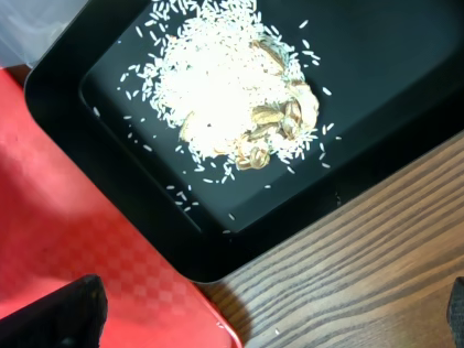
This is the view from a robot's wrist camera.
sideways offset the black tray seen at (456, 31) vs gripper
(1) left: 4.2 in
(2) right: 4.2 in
2
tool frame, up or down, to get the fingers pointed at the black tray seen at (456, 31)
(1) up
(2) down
1
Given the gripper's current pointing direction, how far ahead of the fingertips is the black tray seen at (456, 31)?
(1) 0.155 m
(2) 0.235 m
1
